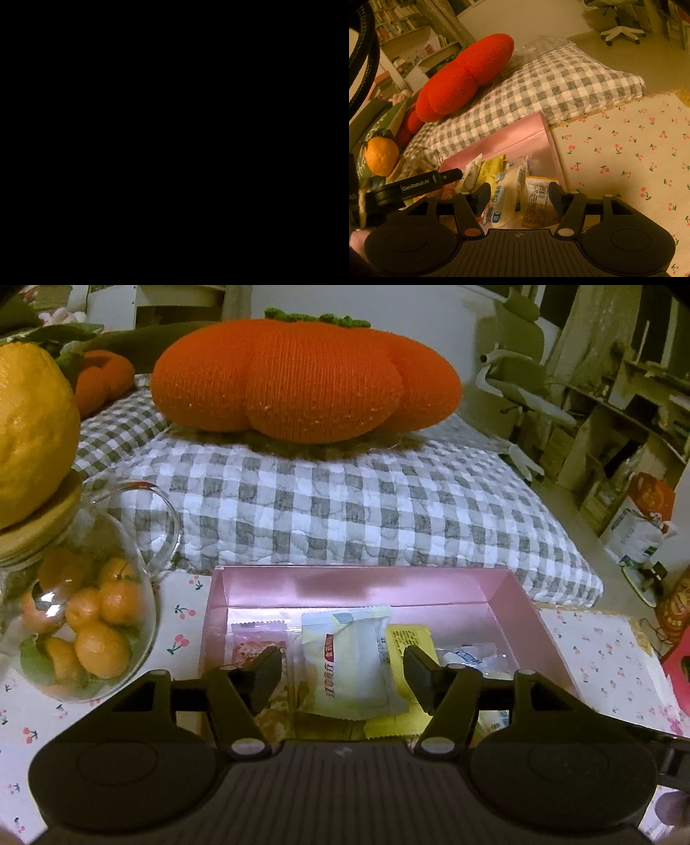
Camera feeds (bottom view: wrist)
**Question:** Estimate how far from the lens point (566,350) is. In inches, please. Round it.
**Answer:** 51

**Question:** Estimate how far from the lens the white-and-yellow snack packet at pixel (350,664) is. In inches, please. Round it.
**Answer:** 7

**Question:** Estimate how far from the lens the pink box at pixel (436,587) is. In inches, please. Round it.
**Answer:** 11

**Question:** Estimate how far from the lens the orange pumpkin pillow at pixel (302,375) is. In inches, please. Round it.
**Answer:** 8

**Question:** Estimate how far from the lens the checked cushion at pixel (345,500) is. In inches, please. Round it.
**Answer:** 11

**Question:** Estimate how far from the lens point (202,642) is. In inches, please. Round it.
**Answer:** 7

